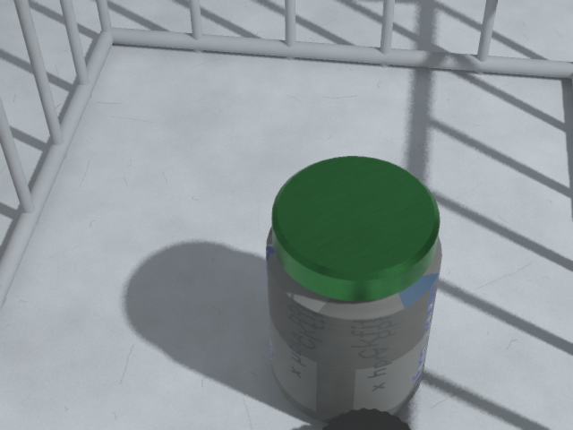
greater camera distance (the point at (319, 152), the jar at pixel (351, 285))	The point at (319, 152).
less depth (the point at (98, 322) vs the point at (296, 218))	The point at (296, 218).
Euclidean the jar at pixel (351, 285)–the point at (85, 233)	184 millimetres.
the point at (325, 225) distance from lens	329 millimetres.
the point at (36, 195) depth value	461 millimetres.
